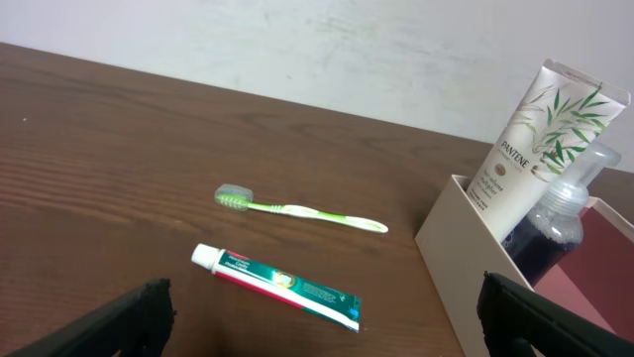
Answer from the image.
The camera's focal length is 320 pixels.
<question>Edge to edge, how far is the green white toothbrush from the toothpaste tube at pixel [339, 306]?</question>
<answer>69 millimetres</answer>
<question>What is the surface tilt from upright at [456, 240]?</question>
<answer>3 degrees</answer>
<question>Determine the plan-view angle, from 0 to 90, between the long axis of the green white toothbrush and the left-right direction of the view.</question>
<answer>4 degrees</answer>
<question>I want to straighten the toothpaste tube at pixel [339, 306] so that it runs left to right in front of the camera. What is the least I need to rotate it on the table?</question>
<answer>14 degrees</answer>
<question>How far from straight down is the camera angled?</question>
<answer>56 degrees</answer>
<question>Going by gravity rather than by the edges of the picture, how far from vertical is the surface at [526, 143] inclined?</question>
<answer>13 degrees</answer>
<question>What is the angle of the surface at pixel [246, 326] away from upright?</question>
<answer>90 degrees</answer>
